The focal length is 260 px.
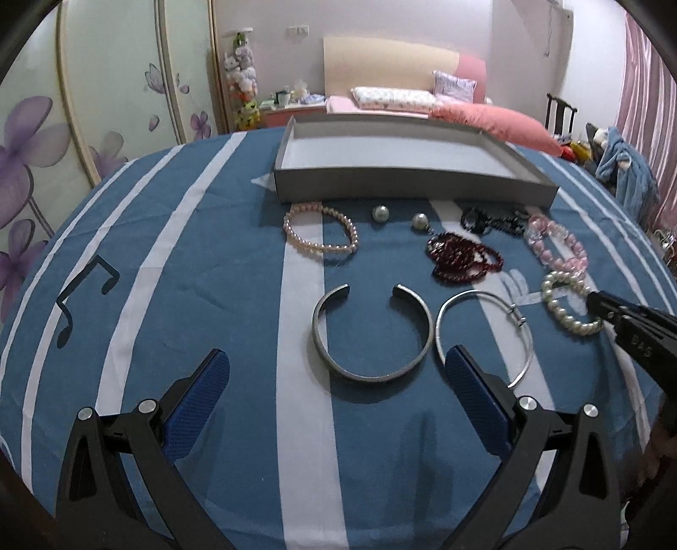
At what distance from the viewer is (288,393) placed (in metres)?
0.117

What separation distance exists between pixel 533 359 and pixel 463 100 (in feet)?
7.672

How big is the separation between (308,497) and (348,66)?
229.6 cm

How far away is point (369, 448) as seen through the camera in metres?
0.099

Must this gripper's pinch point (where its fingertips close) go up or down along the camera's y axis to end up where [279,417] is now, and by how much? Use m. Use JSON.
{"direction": "down", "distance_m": 0.033}

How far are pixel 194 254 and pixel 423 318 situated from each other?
0.558ft

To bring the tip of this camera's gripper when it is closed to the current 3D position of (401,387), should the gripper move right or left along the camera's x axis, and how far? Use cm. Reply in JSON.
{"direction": "right", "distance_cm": 3.2}

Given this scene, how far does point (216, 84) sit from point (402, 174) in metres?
2.190

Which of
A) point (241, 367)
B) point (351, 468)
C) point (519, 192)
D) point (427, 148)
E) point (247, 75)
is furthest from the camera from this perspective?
point (247, 75)

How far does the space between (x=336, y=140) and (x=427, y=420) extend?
34.5 centimetres

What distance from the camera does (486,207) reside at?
0.227m

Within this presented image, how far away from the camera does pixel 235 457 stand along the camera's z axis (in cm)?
9.3

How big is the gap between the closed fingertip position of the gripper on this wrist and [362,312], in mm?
27

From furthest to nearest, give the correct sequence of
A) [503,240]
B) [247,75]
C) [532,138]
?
[247,75]
[532,138]
[503,240]

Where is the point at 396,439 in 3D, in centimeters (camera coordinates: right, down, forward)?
(2.7, 7.6, 10.1)

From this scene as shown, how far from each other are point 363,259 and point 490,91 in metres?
2.761

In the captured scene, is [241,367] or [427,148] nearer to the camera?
[241,367]

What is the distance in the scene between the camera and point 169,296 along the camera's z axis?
0.154m

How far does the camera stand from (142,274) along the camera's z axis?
0.167 m

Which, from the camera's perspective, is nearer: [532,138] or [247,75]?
[532,138]

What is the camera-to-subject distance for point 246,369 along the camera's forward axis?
12.4 centimetres

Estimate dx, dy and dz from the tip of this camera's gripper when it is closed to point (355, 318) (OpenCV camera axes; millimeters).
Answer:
(10, -10, 16)

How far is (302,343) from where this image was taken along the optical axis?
135mm

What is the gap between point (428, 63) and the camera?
153.7 cm

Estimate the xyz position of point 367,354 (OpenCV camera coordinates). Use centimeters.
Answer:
(1.6, 4.2, 13.1)

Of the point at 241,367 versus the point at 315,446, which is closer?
the point at 315,446

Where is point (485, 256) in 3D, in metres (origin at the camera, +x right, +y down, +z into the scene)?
(0.114, -0.014, 0.179)
